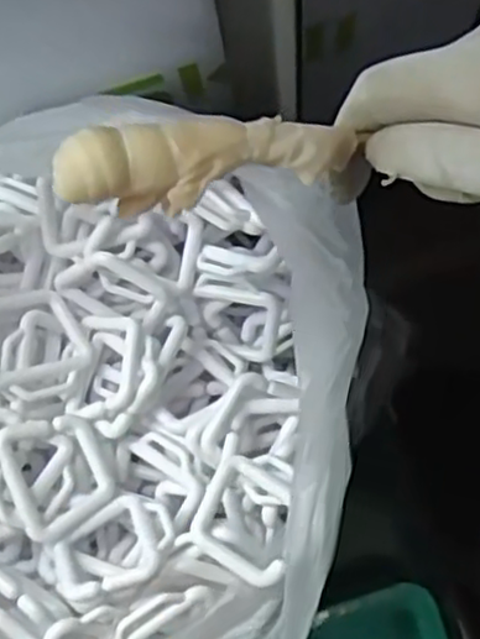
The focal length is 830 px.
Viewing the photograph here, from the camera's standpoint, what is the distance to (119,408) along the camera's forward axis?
1.287ft

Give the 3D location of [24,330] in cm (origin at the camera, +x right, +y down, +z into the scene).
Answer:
(-10.2, 0.5, 40.3)

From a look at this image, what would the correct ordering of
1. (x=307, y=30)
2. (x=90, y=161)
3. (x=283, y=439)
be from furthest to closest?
(x=307, y=30) → (x=283, y=439) → (x=90, y=161)

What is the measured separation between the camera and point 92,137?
26.2 cm

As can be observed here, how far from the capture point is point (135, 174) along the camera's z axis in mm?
264

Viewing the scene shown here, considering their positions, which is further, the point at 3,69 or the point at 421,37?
the point at 421,37

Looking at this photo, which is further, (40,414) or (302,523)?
(40,414)

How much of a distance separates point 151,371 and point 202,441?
0.134 feet

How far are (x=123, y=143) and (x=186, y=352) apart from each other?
0.607 feet

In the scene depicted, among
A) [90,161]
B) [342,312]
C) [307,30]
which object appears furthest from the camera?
[307,30]

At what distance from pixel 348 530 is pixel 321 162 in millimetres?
334

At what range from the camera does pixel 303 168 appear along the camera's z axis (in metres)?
0.28

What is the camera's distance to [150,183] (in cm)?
26.6

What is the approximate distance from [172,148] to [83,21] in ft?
0.52

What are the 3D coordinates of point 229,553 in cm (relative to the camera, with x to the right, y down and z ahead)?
(-0.4, 10.1, 35.9)

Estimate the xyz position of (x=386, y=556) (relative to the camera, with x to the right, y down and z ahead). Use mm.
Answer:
(97, 157, 543)

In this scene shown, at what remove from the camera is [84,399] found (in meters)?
0.41

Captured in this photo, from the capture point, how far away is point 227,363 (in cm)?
42.6

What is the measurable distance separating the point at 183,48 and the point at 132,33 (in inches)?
1.31

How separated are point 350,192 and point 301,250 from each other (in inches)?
1.98

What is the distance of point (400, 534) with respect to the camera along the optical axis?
548mm

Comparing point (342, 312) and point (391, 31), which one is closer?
point (342, 312)

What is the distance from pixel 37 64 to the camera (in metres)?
0.40
